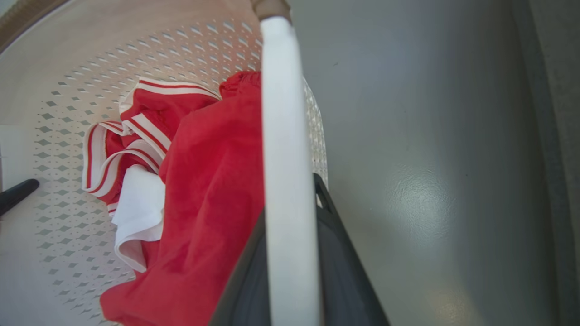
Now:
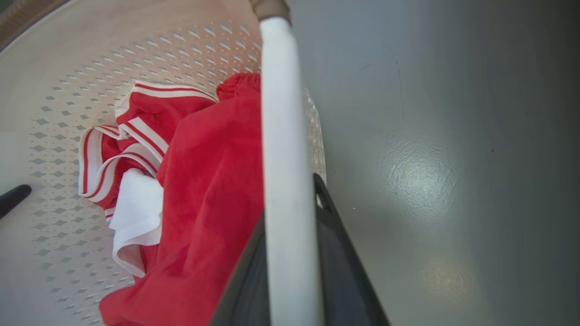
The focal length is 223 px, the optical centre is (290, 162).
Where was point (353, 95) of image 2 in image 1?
[360, 120]
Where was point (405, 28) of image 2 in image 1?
[407, 65]
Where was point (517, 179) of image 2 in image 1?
[501, 201]
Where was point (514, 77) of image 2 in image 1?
[501, 112]
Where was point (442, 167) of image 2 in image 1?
[437, 188]
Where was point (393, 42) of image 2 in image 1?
[396, 76]
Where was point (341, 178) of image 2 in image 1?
[347, 193]
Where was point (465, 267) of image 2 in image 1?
[455, 277]
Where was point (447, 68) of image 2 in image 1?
[442, 102]
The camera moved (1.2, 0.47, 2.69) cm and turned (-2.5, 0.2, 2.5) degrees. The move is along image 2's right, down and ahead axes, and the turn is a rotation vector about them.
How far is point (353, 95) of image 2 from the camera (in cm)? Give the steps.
Match in image 1: (360, 120)
Lens distortion: small
Without the rotation = (360, 120) rotated by (2.5, -0.2, -2.5) degrees = (358, 107)
Disparity in y = 107 − 95 = 12 px
Pixels from centre = 107 − 162 = -55 px
Depth = (focal length × move down − pixels from centre × move ahead) / disparity = (223 × 0.47 − (-55) × 2.69) / 12 = (104.81 − (-147.95)) / 12 = 252.76 / 12 = 21.1 cm
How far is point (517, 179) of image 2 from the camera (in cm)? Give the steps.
Match in image 1: (501, 201)
Lens distortion: too large to triangulate
Depth ≈ 16.0 cm
